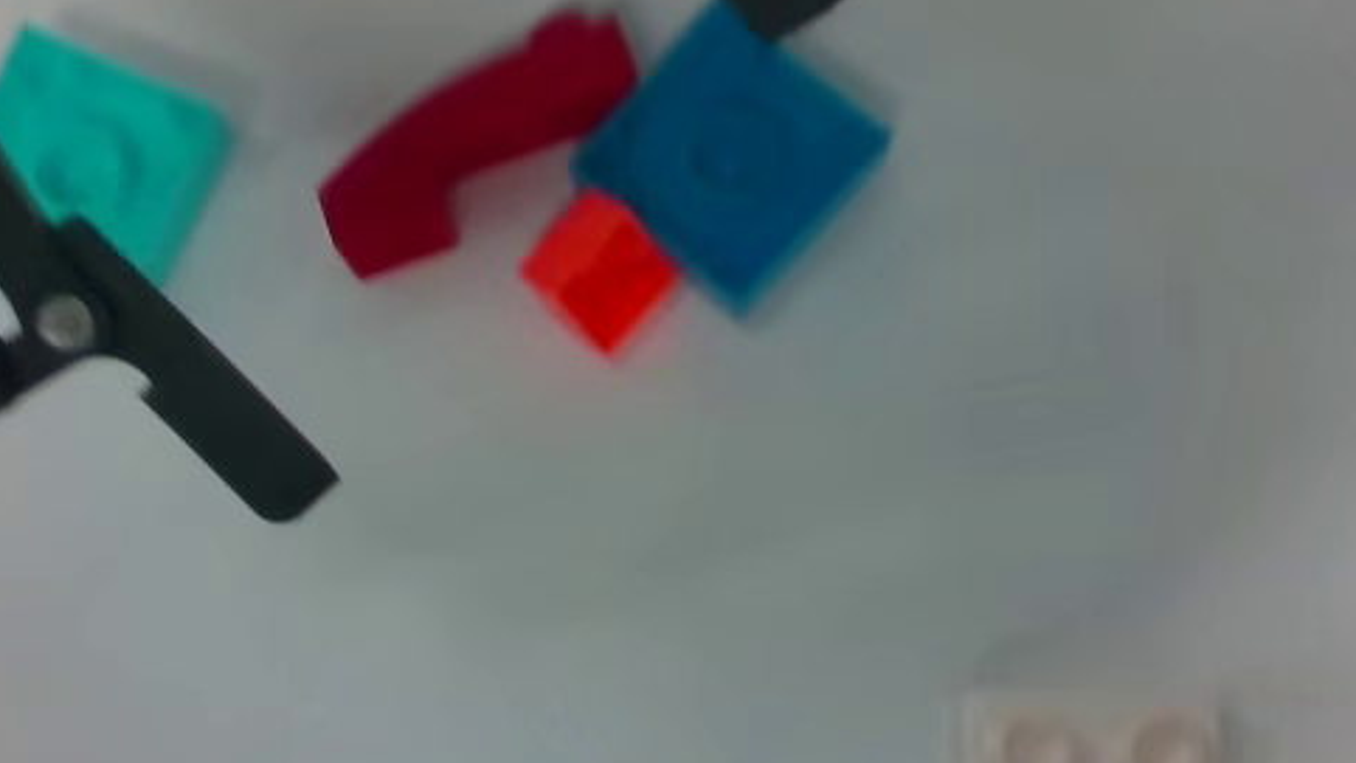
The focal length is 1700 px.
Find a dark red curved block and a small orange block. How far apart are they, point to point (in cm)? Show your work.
Dark red curved block: at (547, 94), depth ≈ 23.3 cm
Small orange block: at (597, 268), depth ≈ 23.1 cm
Offset across the image ≈ 2.5 cm
Depth offset = 23.3 − 23.1 = 0.2 cm
Straight-line distance = √(offset across the image² + depth offset²) = √(2.5² + 0.2²) = 2.5 cm
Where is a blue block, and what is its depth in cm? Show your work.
Position in the image: (741, 150)
Opposite edges: (659, 239), (806, 69)
Span in pixels = √((806 − 659)² + (239 − 69)²) = 225 px
Real span ≈ 3.1 cm
Distance from the camera = focal length × real span ÷ span in pixels = 1700 × 3.1 ÷ 225 = 23.4 cm
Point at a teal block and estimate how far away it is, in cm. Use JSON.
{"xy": [113, 150], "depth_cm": 24.1}
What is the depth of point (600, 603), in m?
0.236
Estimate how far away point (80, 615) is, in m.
0.242
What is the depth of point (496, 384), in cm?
24.2
